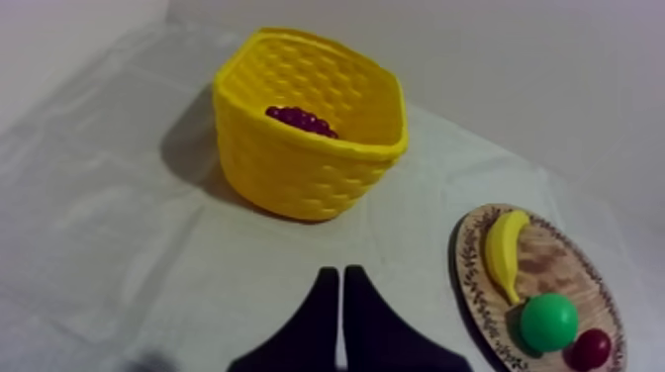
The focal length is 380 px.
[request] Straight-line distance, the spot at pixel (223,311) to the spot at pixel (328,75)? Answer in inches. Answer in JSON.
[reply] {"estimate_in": 13.2}
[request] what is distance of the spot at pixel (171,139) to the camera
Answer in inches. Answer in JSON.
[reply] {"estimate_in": 17.1}
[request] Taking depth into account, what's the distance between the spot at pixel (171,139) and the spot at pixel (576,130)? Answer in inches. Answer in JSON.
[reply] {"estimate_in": 29.0}
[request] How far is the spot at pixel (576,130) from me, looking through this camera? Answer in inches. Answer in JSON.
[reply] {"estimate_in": 26.2}
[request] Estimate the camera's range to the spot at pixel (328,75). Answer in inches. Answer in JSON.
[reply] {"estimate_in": 19.7}
